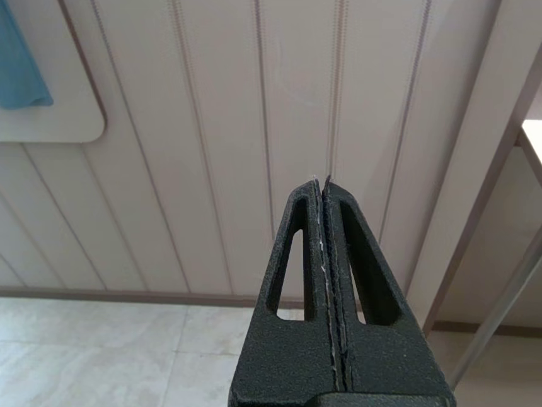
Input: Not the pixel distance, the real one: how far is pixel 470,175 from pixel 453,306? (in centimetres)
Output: Looks like 52.6 centimetres.
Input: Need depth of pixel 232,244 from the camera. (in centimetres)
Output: The camera is 93.2 centimetres from pixel 232,244.
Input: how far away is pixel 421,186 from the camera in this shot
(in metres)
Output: Somewhere near 0.762 metres.
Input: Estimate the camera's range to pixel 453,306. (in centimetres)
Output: The camera is 98.3 centimetres from pixel 453,306.
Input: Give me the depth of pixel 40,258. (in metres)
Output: 1.033 metres or so.
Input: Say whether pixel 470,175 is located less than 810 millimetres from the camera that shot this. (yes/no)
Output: Yes
